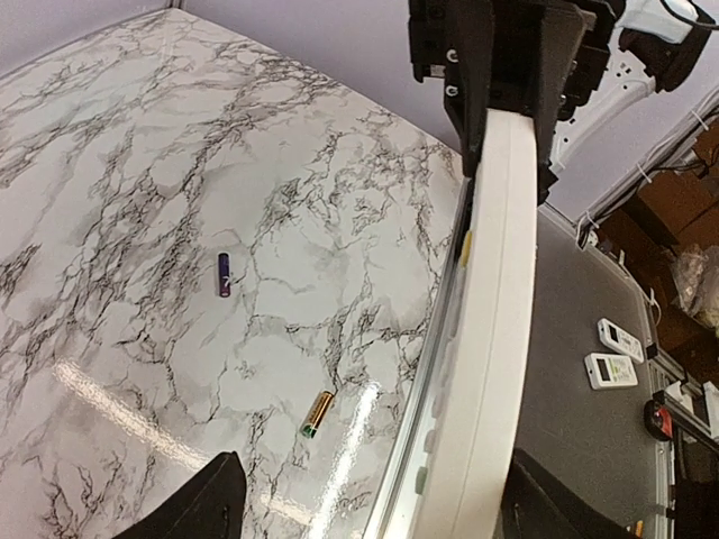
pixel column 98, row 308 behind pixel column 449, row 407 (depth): 182 mm
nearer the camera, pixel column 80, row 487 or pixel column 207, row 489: pixel column 207, row 489
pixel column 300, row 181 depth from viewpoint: 451 mm
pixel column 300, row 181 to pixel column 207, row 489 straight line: 417 mm
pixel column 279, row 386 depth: 307 mm
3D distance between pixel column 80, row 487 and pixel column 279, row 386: 187 mm
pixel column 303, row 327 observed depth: 348 mm
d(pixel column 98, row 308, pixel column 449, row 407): 309 mm
